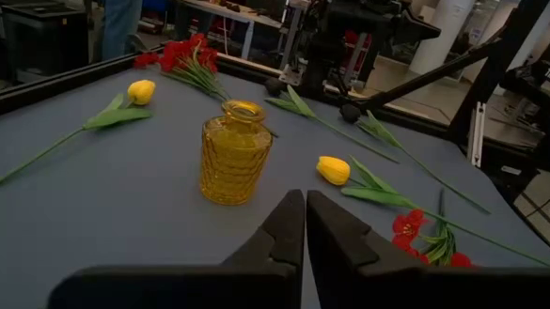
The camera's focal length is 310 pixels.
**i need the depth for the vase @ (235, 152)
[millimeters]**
~296 millimeters.

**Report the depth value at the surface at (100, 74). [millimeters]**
~536 millimeters.

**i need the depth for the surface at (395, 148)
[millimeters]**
~594 millimeters.

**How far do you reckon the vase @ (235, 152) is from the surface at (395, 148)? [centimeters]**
~40.5 centimeters.

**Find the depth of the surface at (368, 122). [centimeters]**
~68.2 centimeters.

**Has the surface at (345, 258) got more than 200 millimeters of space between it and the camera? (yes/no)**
No.

